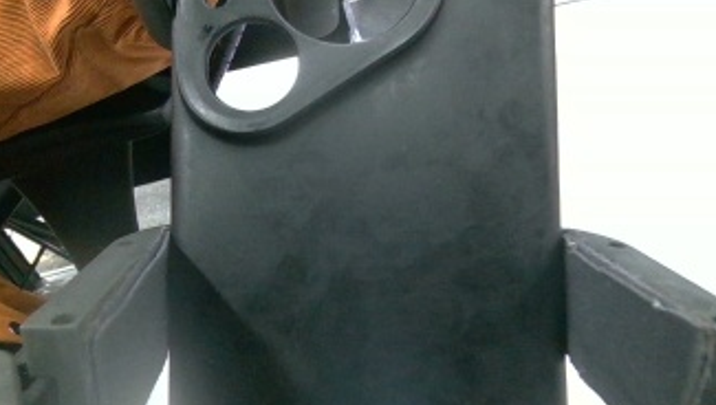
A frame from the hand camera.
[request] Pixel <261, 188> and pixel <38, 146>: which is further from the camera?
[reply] pixel <38, 146>
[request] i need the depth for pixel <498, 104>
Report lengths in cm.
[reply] 8.7
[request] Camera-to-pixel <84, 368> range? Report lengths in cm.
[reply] 5.9
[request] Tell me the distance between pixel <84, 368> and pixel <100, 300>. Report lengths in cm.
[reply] 1.0
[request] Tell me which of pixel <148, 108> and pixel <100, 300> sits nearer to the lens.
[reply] pixel <100, 300>
